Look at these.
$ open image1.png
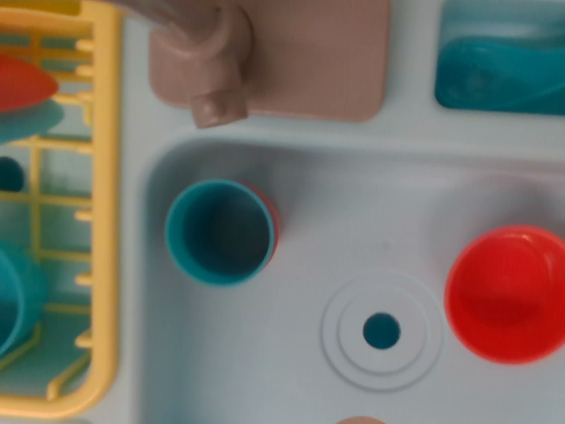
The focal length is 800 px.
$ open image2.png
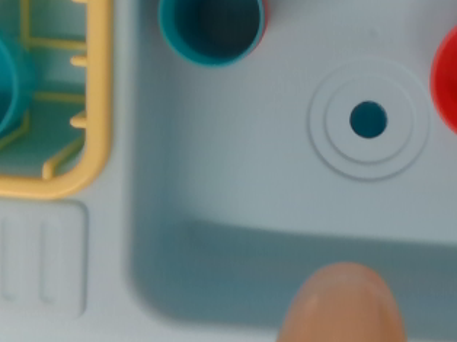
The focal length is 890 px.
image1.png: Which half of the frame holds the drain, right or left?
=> right
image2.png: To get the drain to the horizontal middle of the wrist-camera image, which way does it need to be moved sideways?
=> left
